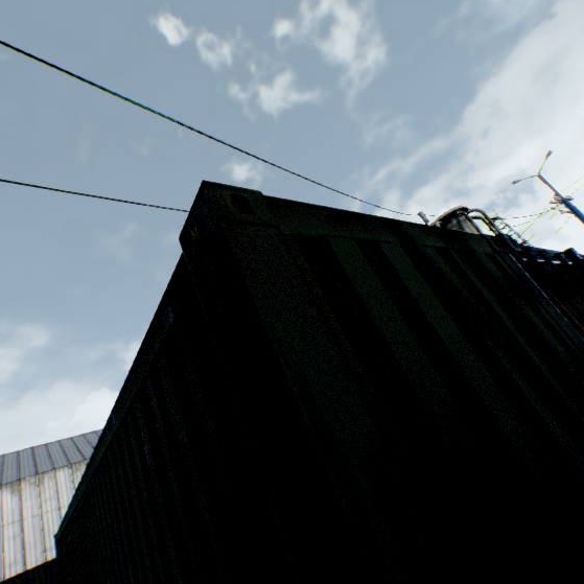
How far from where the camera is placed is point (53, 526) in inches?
1203

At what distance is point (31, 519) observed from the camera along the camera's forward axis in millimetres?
30236

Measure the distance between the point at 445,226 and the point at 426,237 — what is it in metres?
9.14

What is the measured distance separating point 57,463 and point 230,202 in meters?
47.0

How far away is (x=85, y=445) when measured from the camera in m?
41.0

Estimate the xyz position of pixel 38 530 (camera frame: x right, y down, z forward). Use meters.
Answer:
(-23.81, 22.27, 29.87)

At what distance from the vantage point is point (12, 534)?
2893 cm

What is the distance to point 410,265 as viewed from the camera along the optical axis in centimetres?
166

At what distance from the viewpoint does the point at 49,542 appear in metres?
29.6

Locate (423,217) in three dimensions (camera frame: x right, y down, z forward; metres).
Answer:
(4.43, -2.51, 11.50)

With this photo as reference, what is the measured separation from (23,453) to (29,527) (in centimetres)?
1400

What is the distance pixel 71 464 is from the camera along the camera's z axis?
115 ft

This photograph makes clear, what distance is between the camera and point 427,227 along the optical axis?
2134 mm

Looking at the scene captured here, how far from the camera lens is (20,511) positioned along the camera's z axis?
3034cm

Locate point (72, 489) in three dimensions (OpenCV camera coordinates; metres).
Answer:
(-22.77, 20.42, 33.32)
